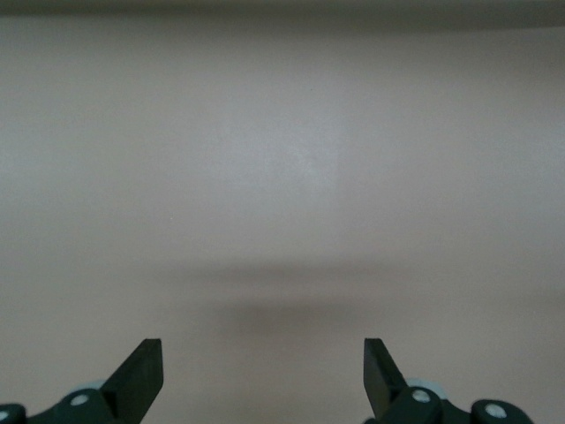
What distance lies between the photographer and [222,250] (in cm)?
55.9

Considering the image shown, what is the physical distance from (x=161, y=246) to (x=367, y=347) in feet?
1.572

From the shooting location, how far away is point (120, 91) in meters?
0.547

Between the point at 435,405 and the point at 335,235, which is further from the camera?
the point at 335,235

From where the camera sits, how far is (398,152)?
0.549 metres

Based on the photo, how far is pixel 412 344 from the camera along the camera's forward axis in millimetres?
564

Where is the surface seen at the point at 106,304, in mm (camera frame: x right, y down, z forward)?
(-297, 147, 564)

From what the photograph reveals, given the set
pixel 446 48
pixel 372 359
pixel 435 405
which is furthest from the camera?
pixel 446 48

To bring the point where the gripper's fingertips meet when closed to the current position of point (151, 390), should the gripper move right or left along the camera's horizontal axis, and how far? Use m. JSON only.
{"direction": "left", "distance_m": 0.045}

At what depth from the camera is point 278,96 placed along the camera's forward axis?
546mm

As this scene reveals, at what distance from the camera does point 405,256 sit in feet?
1.829

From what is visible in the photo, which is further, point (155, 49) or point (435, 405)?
point (155, 49)

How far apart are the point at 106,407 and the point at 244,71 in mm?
527

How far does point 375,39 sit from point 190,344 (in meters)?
0.579

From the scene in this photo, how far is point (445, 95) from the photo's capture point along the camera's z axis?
54.4 centimetres

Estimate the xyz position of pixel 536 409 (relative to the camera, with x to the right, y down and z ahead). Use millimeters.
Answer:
(419, 323, 568)

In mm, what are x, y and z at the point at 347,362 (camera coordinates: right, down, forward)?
(103, 244, 567)

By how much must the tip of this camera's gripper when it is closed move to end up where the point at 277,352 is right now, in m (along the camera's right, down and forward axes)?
(-0.002, 0.164, 0.402)

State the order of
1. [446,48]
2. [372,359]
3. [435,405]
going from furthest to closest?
[446,48] → [372,359] → [435,405]

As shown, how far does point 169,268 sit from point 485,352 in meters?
0.542

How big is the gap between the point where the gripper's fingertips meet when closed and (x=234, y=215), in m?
0.403

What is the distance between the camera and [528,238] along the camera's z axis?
1.821ft

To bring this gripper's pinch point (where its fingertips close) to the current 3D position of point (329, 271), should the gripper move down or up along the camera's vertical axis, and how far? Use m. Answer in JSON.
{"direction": "down", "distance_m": 0.029}

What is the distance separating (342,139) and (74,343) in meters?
0.559

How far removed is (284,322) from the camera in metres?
0.564

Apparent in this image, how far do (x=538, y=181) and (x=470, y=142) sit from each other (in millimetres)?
130
